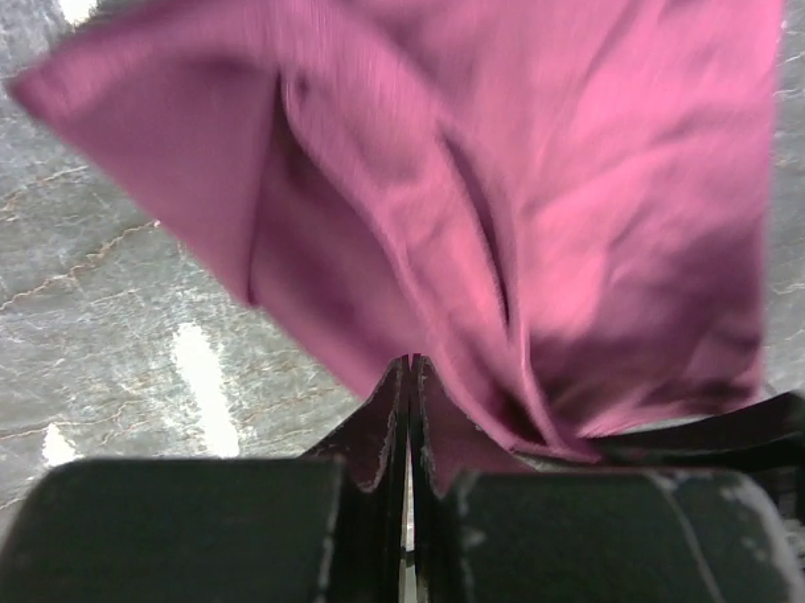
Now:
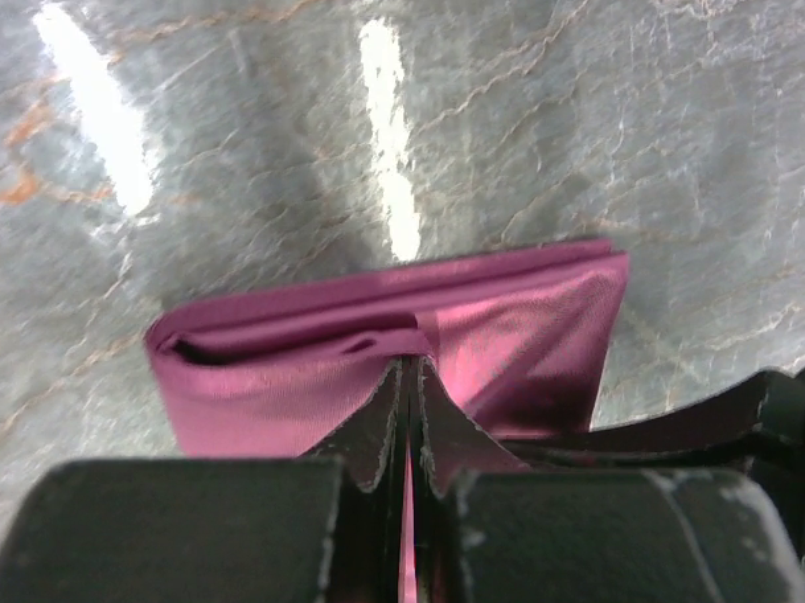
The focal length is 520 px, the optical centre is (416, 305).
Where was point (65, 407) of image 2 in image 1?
[164, 244]
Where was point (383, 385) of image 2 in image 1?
on the gripper
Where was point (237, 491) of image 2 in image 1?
on the gripper
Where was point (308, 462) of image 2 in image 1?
on the gripper
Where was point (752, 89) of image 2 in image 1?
out of view
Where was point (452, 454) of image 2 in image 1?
on the gripper
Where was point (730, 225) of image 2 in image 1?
out of view
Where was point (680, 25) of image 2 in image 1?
out of view
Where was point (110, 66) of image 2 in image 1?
out of view
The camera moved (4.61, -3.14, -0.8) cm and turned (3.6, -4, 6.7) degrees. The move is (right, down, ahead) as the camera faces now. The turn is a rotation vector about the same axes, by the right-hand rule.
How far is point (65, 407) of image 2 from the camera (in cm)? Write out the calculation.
In image 1: (164, 244)
Lens distortion: small
With the camera's turn undone = (164, 244) rotated by (-3.6, 4, -6.7) degrees = (205, 305)
Shift in x = 205 - 65 = 140 px
Pixels from centre = 205 - 416 = -211 px
Depth = (focal length × move right - pixels from centre × move ahead) / shift = (520 × 4.61 - (-211) × (-0.8)) / 140 = (2397.2 - 168.8) / 140 = 2228.4 / 140 = 15.9 cm
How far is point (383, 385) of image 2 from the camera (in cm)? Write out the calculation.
In image 1: it moves with the camera, so can't triangulate
Depth ≈ 12.2 cm
